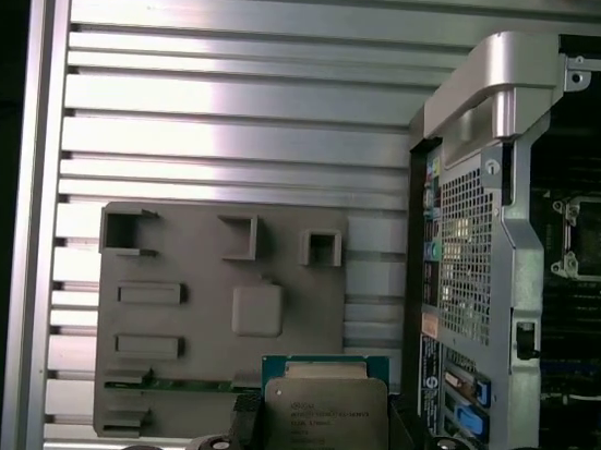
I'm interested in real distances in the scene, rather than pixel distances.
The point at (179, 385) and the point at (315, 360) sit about 9.8 inches from each other.
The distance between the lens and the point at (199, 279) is 15.2 inches.
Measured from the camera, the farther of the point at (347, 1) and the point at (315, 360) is the point at (347, 1).
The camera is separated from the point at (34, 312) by 15.2 inches.
